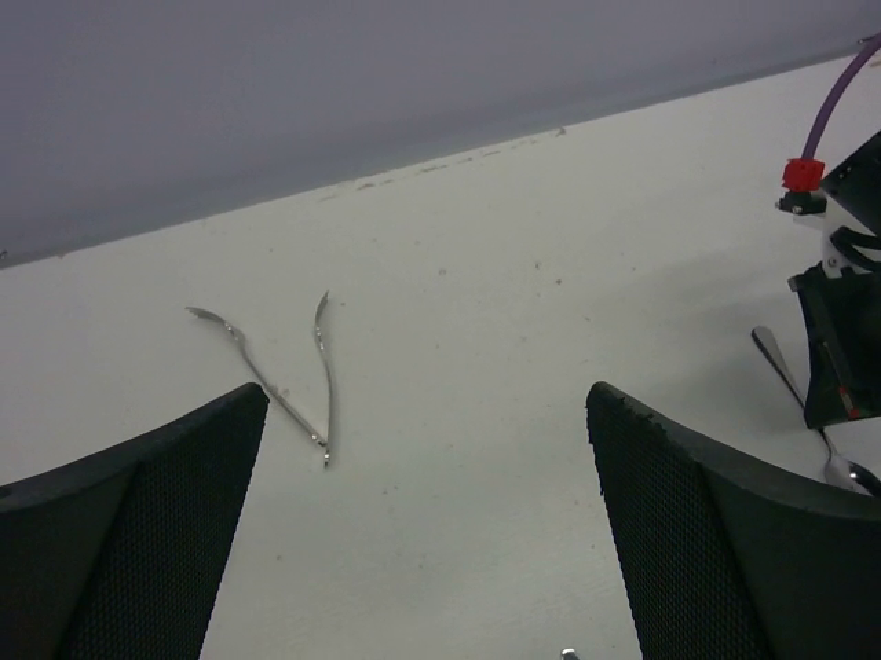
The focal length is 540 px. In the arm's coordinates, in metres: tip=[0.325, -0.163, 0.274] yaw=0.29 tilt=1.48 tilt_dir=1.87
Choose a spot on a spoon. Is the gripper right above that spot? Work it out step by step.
Spoon: at (843, 473)
Where the gripper would land: (466, 602)
Offset right in the image ≈ 0.272 m
Offset up in the image ≈ 0.078 m
Image right, in the arm's axes = (cos(yaw), sin(yaw)) = (cos(0.29), sin(0.29)) = (0.958, 0.286)
Image up, in the arm's axes = (-sin(yaw), cos(yaw)) = (-0.286, 0.958)
Move = offset right × image right + offset up × image up = 0.272 × (0.958, 0.286) + 0.078 × (-0.286, 0.958) = (0.238, 0.153) m
Goal = tip + move = (0.325, -0.163) + (0.238, 0.153) = (0.563, -0.010) m
Distance to move = √(0.238² + 0.153²) = 0.283 m
Lined up (within 0.02 m)? 0.283 ≥ 0.02, so no
